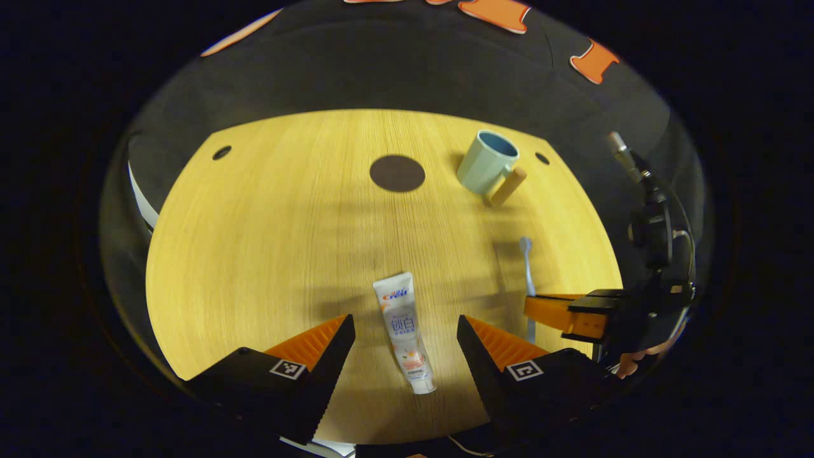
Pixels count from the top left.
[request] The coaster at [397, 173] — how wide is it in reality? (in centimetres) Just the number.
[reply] 9.9
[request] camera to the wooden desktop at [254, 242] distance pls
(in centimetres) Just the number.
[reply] 24.1
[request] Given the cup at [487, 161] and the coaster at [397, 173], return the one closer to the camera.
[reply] cup
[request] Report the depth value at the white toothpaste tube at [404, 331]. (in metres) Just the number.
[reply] 0.203
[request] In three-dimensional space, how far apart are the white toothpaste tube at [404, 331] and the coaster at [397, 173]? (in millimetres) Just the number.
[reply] 281
